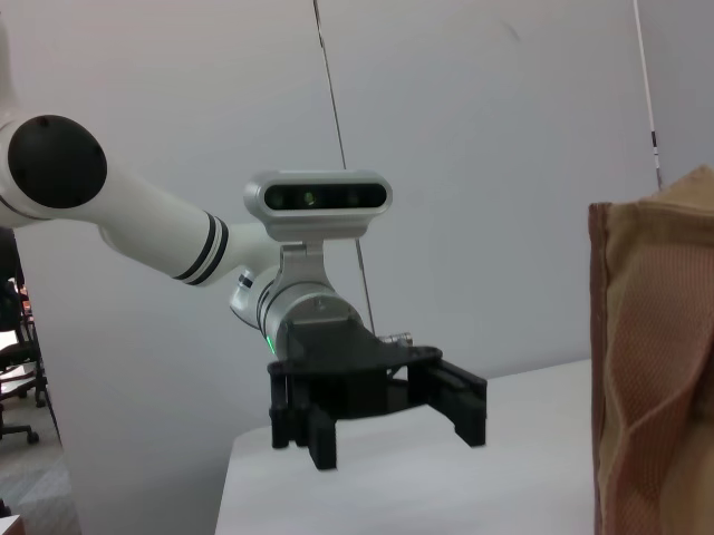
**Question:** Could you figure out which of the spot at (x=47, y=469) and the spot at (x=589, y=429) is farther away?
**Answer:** Ranking the spot at (x=47, y=469) and the spot at (x=589, y=429) by depth, the farther comes out as the spot at (x=47, y=469).

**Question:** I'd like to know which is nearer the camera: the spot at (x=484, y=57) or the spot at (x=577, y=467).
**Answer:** Between the spot at (x=577, y=467) and the spot at (x=484, y=57), the nearer to the camera turns out to be the spot at (x=577, y=467).

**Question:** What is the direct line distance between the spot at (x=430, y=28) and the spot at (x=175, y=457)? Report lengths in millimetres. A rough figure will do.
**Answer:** distance from the spot at (x=430, y=28) to the spot at (x=175, y=457) is roughly 616 mm

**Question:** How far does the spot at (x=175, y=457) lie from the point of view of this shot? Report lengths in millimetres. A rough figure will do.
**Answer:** The depth of the spot at (x=175, y=457) is 834 mm.

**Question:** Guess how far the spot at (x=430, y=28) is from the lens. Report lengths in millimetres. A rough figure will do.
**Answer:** The distance from the camera to the spot at (x=430, y=28) is 842 mm.

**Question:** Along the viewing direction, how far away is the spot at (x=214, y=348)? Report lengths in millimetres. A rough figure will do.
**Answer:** As far as I can tell, the spot at (x=214, y=348) is 832 mm from the camera.

